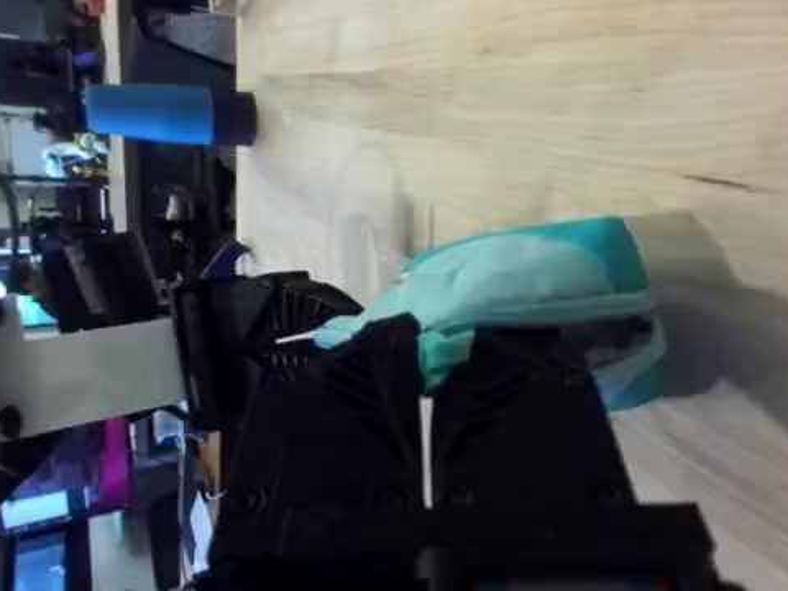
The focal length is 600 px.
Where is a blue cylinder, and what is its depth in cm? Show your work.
Position in the image: (169, 112)
Edge pixels: (168, 144), (171, 85)
Size in pixels = sqrt((171 - 168)^2 + (144 - 85)^2) = 59 px
Physical size ≈ 7.4 cm
Distance from the camera = focal length * physical size / size in pixels = 600 * 7.4 / 59 = 75.3 cm
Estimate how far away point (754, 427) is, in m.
0.228
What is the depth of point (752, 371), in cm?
22.7
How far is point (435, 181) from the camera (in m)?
0.418
